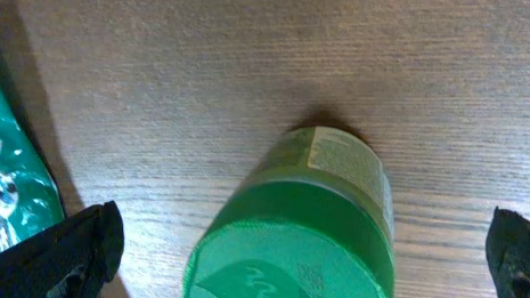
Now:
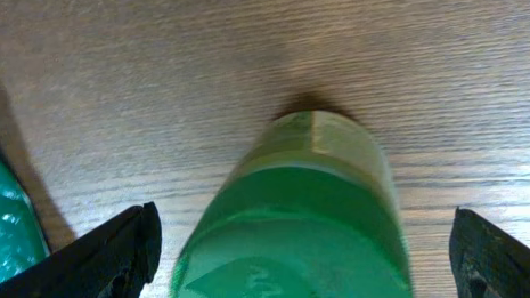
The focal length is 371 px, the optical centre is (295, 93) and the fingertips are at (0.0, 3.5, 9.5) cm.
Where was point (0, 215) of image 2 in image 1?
[32, 198]
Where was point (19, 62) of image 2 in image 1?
[60, 68]
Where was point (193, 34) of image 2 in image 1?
[211, 63]
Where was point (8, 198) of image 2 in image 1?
[40, 184]
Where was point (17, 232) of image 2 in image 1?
[44, 214]
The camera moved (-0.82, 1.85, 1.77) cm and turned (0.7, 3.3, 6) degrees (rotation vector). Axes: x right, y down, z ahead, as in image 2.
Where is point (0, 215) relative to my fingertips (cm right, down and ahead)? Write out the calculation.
Match in image 1: (32, 198)
Lens distortion: small
Corrected for the turn = (32, 198) rotated by (-0.7, -3.3, -6) degrees = (11, 237)
Parallax in y = 237 - 215 = 22 px
Pixels from centre = 237 - 93 = 144 px
Depth = (focal length * move down - pixels from centre * move ahead) / parallax = (371 * 1.85 - 144 * 1.77) / 22 = (686.35 - 254.88) / 22 = 431.47 / 22 = 19.6 cm
Right of the camera ≈ -15.8 cm
Down from the camera ≈ 6.5 cm
Offset = (right, down, depth) - fingertips = (-15.8, 6.5, 19.6) - (0.0, 3.5, 9.5) = (-15.8, 3.0, 10.1) cm
Between the fingers? no
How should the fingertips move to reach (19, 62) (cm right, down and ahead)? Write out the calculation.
Match in image 1: (60, 68)
Lens distortion: small
Corrected for the turn = (60, 68) rotated by (-0.7, -3.3, -6) degrees = (28, 98)
Parallax in y = 98 - 62 = 36 px
Pixels from centre = 98 - 93 = 5 px
Depth = (focal length * move down - pixels from centre * move ahead) / parallax = (371 * 1.85 - 5 * 1.77) / 36 = (686.35 - 8.85) / 36 = 677.5 / 36 = 18.8 cm
Right of the camera = (x - centre x) * depth / focal length = (19 - 295) * 18.8 / 371 = -14.0 cm
Down from the camera = (y - centre y) * depth / focal length = (62 - 93) * 18.8 / 371 = -1.6 cm
Offset = (right, down, depth) - fingertips = (-14.0, -1.6, 18.8) - (0.0, 3.5, 9.5) = (-14.0, -5.1, 9.3) cm
Between the fingers? no
